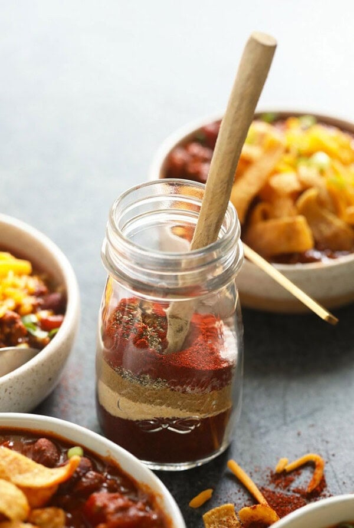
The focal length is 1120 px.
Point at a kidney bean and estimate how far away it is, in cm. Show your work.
Pixel: (88, 483)
Edges: (74, 492), (102, 475)
Size in the image = √((102 − 74)² + (492 − 475)²) = 33 px
Actual size ≈ 1.6 cm
Distance from the camera = focal length × actual size ÷ size in the image = 1120 × 1.6 ÷ 33 = 54.3 cm
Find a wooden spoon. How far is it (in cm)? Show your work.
Pixel: (225, 164)
Edges: (168, 353), (262, 35)
Size in the image = √((262 − 168)² + (353 − 35)²) = 332 px
Actual size ≈ 15.3 cm
Distance from the camera = focal length × actual size ÷ size in the image = 1120 × 15.3 ÷ 332 = 51.6 cm
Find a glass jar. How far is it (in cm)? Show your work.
Pixel: (138, 323)
Edges: (164, 181), (171, 469)
Size in the image = √((171 − 164)² + (469 − 181)²) = 288 px
Actual size ≈ 14.4 cm
Distance from the camera = focal length × actual size ÷ size in the image = 1120 × 14.4 ÷ 288 = 56.0 cm
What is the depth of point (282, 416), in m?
0.638
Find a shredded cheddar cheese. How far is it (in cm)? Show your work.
Pixel: (302, 462)
Edges: (278, 462), (323, 471)
Size in the image = √((323 − 278)² + (471 − 462)²) = 46 px
Actual size ≈ 2.5 cm
Distance from the camera = focal length × actual size ÷ size in the image = 1120 × 2.5 ÷ 46 = 60.9 cm
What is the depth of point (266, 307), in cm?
68.4
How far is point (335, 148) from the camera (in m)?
0.745
